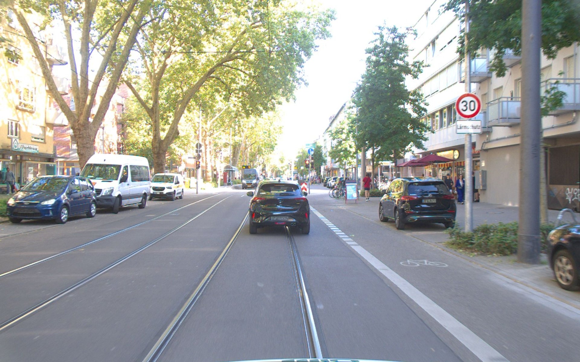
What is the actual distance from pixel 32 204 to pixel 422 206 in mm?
12543

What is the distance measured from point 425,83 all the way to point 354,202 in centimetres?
1475

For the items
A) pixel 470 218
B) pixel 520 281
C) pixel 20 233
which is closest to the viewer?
pixel 520 281

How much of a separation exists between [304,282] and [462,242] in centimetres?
542

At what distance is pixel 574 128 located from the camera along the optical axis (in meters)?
18.5

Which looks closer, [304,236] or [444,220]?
[304,236]

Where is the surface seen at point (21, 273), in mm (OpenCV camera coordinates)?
(-4435, 1475, 7923)

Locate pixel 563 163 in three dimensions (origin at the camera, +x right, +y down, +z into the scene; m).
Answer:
(11.06, -0.59, 20.09)

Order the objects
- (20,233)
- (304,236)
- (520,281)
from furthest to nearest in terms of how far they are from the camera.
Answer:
(20,233) → (304,236) → (520,281)

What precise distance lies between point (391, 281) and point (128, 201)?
18.3 metres

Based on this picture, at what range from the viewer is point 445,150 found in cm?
3757

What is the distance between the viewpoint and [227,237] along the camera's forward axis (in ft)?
41.0

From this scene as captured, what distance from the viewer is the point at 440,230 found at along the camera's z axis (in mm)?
14659

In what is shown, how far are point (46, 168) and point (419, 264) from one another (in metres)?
42.7

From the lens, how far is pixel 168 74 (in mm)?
44995

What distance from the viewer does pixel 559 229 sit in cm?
729

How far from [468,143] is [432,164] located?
4.30m

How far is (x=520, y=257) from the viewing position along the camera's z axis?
9.23 meters

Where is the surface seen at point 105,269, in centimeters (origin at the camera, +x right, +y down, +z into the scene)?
(-322, 148, 831)

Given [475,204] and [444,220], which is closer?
[444,220]

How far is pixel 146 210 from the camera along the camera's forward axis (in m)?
23.7

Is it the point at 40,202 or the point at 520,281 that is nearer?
the point at 520,281

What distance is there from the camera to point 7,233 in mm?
14136
